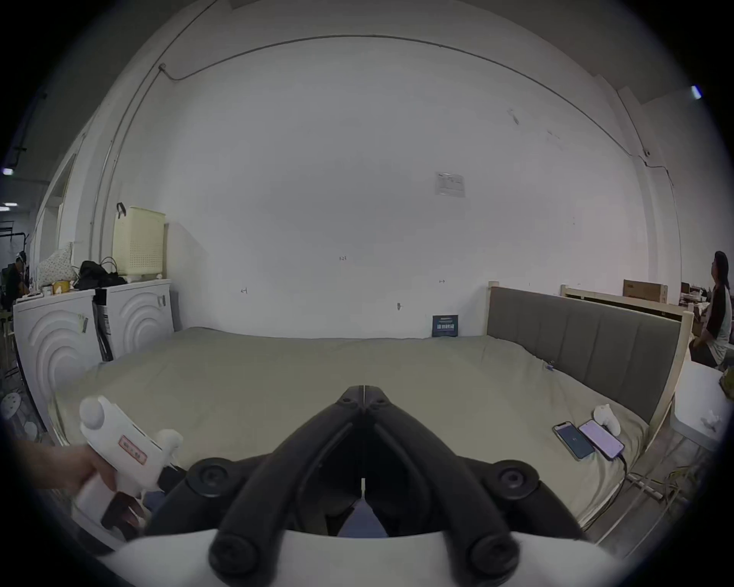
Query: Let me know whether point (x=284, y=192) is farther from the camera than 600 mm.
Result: Yep
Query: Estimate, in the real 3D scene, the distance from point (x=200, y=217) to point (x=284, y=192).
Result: 666 mm
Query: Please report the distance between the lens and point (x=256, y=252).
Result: 1219 mm
